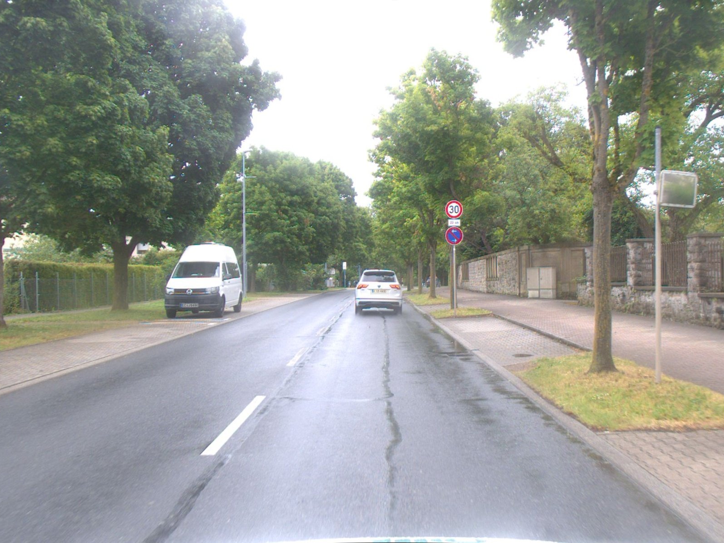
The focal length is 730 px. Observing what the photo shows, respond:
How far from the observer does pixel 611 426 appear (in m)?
7.08

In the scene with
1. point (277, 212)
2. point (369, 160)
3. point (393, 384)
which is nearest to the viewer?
point (393, 384)

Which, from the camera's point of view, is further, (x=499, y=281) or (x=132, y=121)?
(x=499, y=281)

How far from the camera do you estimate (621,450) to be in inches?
243

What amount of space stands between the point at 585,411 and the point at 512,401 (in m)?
1.22

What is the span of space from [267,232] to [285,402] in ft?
140

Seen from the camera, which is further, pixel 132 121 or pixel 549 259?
pixel 549 259

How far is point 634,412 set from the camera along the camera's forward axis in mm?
7455

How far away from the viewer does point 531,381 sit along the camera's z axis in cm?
1000

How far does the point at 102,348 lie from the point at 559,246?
25.0m

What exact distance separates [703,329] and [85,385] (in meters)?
12.0

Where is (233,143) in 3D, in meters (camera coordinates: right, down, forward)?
(-4.95, -4.72, 28.41)

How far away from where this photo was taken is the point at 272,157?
53205mm

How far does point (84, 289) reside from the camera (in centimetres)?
3462

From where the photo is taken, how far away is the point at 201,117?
2541 centimetres

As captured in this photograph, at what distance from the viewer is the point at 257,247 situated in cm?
5024

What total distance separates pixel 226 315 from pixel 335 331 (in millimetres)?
7395

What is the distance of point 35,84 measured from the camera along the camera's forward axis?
18.5m

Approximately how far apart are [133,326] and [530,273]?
69.3ft

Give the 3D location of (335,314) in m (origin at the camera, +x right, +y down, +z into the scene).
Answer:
(-0.97, 1.48, 26.59)

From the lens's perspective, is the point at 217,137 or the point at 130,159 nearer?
the point at 130,159

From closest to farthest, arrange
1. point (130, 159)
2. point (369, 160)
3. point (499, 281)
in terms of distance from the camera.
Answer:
point (130, 159)
point (369, 160)
point (499, 281)

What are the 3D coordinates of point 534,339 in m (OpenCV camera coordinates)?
(3.75, 1.40, 15.78)
